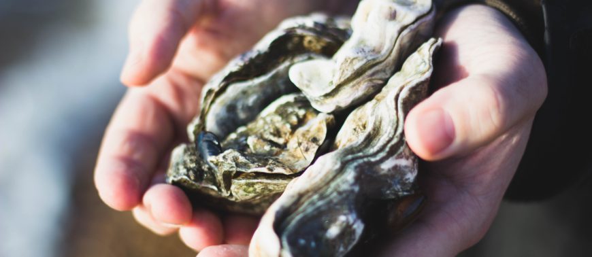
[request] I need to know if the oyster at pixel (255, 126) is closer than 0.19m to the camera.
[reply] no
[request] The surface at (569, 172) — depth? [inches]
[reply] about 11.4in
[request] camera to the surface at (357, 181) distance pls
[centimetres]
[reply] about 21.0cm
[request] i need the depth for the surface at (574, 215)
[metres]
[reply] about 0.330m
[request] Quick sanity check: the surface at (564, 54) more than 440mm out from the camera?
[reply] no
